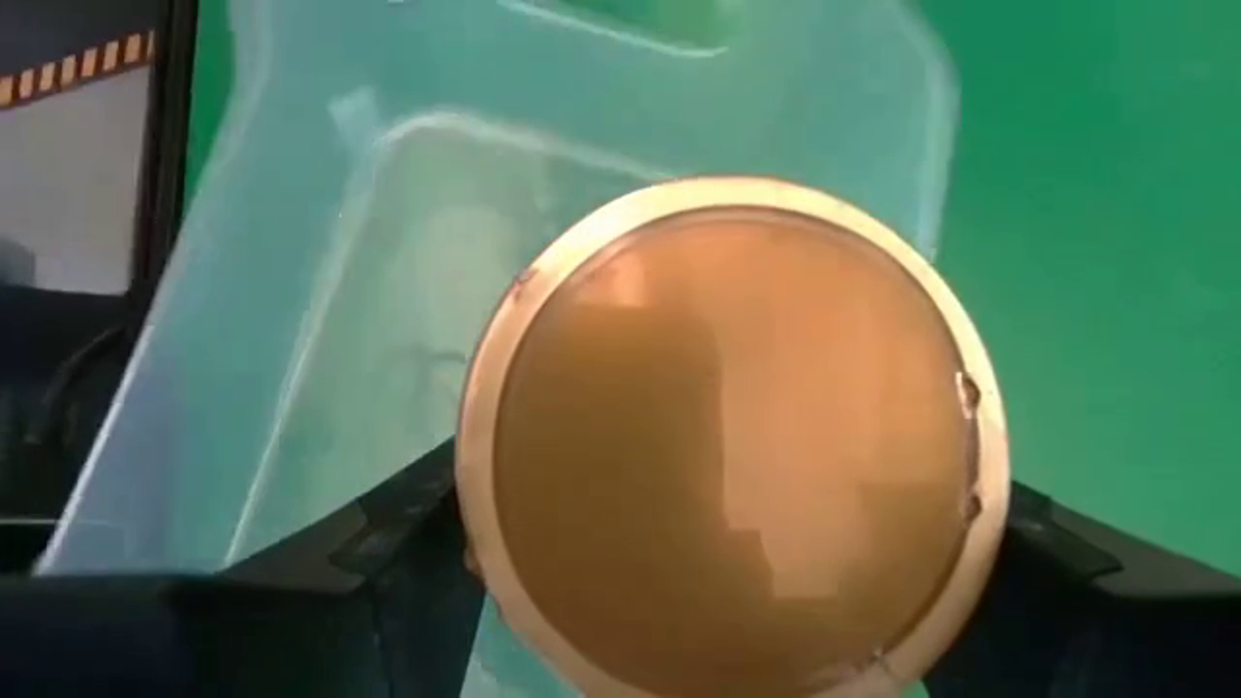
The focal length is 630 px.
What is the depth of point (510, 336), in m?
0.07
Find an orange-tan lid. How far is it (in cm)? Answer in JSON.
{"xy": [733, 458], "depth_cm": 6.9}
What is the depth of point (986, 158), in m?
0.19
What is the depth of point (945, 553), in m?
0.07
